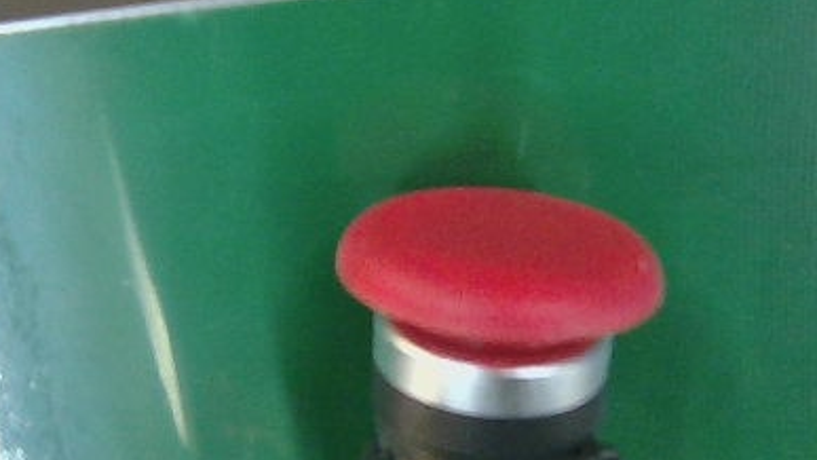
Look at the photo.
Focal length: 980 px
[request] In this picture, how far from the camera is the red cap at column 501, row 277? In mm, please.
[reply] 118
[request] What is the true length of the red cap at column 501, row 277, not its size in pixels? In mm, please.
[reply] 41
